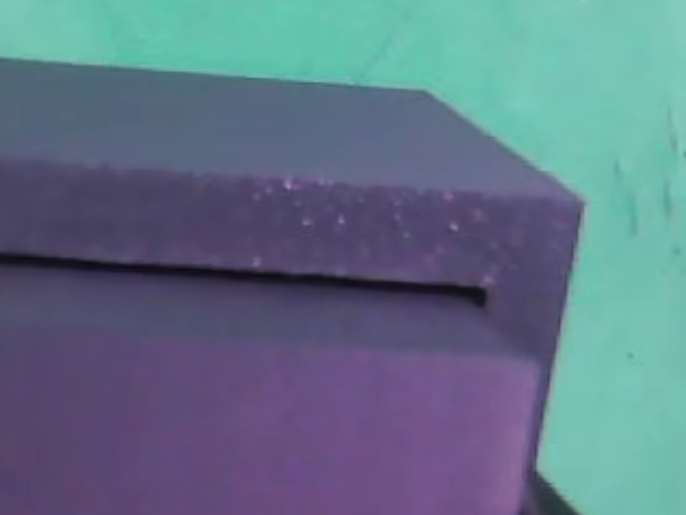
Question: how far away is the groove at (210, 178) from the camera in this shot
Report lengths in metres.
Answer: 0.112 metres

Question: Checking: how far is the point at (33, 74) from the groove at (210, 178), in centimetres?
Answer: 7.3 centimetres

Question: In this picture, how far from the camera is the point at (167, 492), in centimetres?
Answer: 9.7 centimetres

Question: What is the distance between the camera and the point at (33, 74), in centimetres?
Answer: 17.1 centimetres

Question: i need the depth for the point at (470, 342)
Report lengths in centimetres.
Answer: 10.3 centimetres

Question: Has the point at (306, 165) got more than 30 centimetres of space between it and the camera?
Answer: no

